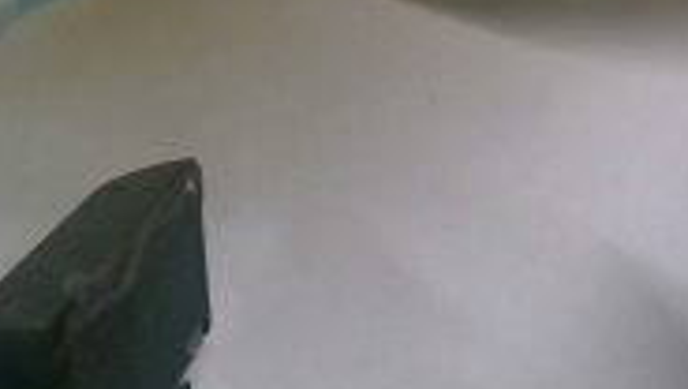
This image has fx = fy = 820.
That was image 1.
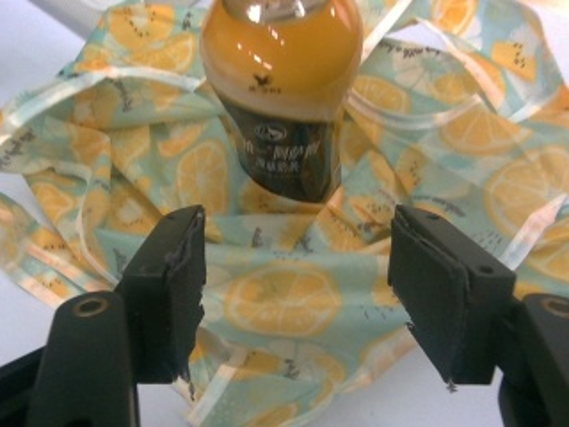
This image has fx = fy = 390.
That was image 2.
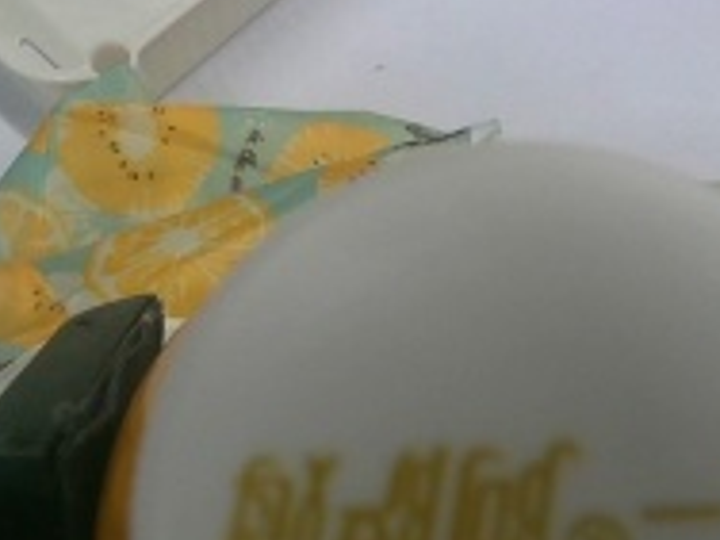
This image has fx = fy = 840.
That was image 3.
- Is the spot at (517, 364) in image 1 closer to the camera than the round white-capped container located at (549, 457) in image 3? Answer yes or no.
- no
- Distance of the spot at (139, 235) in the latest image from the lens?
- 22.8 cm
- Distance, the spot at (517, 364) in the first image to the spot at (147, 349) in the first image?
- 6.0 cm
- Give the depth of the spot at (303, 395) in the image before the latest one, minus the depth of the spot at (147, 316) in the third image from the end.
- 9.2 cm
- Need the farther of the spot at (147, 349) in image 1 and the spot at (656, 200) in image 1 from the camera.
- the spot at (656, 200) in image 1
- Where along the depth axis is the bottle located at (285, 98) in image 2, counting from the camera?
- 12.9 cm
